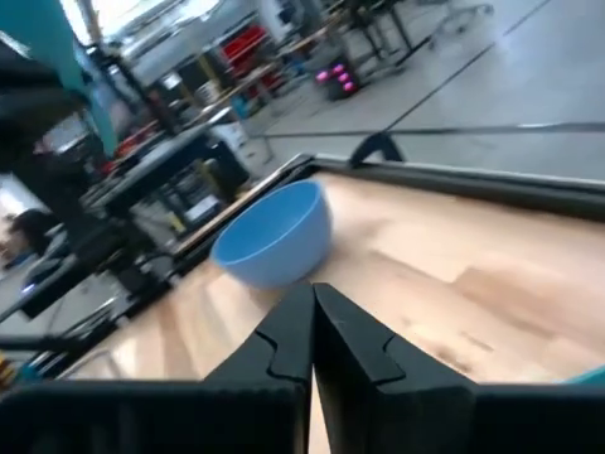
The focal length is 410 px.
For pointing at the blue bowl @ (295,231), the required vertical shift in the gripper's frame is down.
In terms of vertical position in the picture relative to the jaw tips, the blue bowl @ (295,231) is further up.
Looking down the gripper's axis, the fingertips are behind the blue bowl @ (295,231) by 0.28 m.
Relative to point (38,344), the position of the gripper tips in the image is higher.
